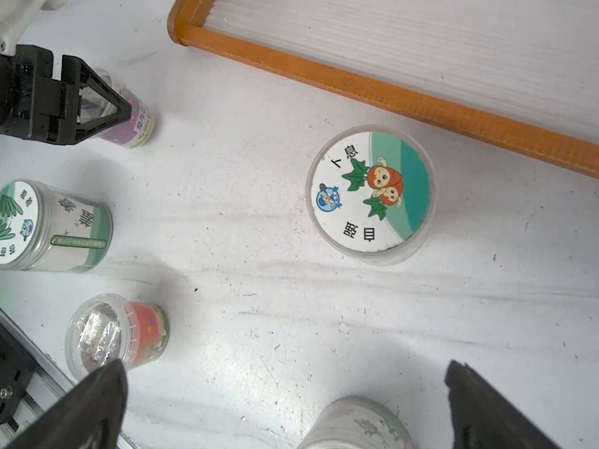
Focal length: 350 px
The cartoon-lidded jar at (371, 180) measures 8 cm across.
